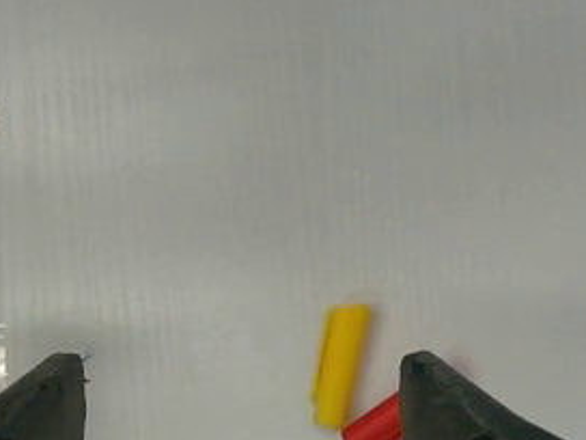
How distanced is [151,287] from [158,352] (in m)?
0.023

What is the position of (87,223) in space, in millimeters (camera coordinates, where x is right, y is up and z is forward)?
(-75, -1, 307)

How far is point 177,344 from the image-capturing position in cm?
29.6

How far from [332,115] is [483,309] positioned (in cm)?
8.2

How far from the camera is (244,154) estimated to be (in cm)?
29.7

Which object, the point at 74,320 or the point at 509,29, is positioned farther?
the point at 74,320

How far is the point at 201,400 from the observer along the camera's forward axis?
292 mm

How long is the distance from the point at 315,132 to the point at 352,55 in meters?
0.029

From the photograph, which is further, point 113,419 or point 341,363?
point 113,419

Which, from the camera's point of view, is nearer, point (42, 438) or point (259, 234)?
point (42, 438)

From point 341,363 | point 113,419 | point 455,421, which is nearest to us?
point 455,421

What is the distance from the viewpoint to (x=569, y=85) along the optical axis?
27.7 centimetres

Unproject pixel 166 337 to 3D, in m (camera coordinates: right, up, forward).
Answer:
(-0.045, -0.042, 0.297)

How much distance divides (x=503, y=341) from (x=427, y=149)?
2.64 inches

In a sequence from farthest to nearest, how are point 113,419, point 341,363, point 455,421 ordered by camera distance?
point 113,419, point 341,363, point 455,421

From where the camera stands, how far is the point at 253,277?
0.292 meters

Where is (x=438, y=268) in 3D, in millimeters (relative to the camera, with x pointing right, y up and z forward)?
(47, -16, 280)

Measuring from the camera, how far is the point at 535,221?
0.276 m

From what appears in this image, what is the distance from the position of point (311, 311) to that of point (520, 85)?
100 millimetres

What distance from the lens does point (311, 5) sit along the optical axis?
0.297 meters

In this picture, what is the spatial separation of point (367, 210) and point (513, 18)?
0.078 metres

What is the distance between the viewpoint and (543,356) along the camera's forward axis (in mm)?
271

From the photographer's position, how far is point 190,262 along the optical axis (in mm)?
298
